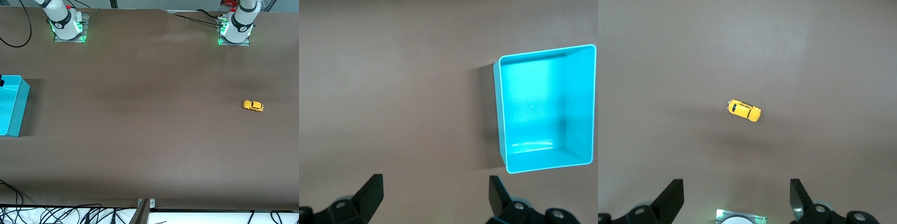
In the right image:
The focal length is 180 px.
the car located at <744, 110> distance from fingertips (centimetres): 40.7
